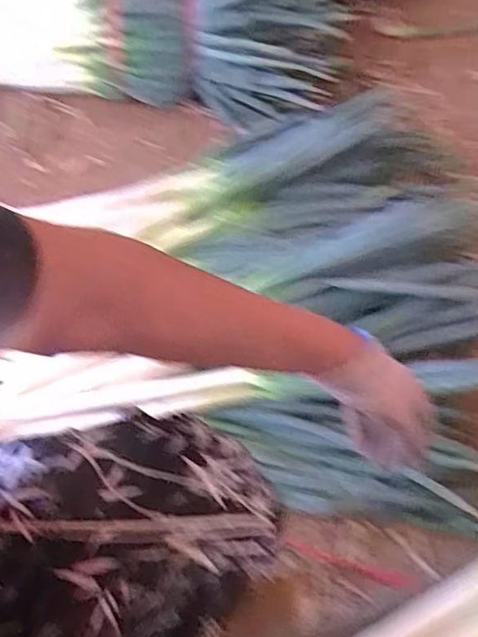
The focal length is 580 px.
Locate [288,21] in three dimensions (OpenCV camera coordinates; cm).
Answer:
(9.8, -60.3, 119.3)

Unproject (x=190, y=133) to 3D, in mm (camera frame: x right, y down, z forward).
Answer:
(-108, -406, 1272)

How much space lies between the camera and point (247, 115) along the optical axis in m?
1.287

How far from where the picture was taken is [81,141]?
1.243 meters

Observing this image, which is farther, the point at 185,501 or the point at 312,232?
the point at 312,232

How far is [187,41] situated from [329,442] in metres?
0.859

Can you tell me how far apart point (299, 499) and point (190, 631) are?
47.3 centimetres

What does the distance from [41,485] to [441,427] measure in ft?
2.222

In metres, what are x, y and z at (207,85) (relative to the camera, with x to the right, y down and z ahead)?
(-0.070, -0.505, 1.260)

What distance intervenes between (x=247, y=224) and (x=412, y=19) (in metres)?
1.129

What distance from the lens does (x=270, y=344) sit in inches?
18.17

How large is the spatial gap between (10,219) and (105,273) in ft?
0.257

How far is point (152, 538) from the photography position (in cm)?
30.8

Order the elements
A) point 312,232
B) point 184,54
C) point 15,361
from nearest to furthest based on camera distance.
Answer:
point 15,361
point 312,232
point 184,54

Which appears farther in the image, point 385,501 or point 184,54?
point 184,54

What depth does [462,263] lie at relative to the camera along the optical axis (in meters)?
0.960

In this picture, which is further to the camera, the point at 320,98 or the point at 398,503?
the point at 320,98

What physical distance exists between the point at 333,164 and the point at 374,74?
493 mm

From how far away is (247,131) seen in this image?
1.294 m

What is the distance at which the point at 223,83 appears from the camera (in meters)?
1.239

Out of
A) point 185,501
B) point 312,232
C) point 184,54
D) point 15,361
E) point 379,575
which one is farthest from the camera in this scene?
point 184,54

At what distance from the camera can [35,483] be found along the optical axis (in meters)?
0.338

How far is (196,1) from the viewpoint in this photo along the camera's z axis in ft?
3.874
